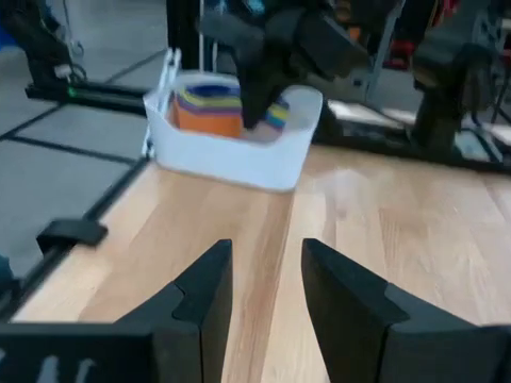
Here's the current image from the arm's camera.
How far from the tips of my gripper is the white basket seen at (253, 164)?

266 mm

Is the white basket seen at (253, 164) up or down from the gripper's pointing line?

down

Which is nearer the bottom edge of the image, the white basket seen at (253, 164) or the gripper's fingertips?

the gripper's fingertips

